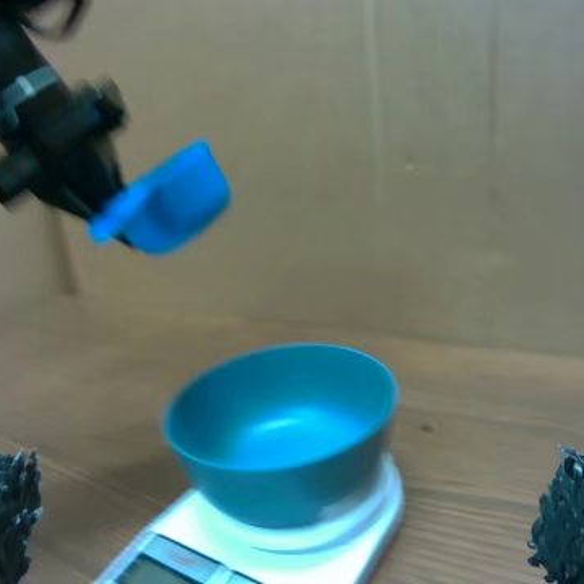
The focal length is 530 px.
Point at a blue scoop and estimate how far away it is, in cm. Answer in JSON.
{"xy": [166, 208], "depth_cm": 34.2}
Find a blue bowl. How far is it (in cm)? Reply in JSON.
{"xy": [278, 419], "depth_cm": 45.4}
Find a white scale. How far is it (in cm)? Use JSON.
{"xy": [195, 549], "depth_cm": 36.0}
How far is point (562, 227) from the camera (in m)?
0.554
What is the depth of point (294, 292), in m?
0.771
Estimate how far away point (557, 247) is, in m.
0.562
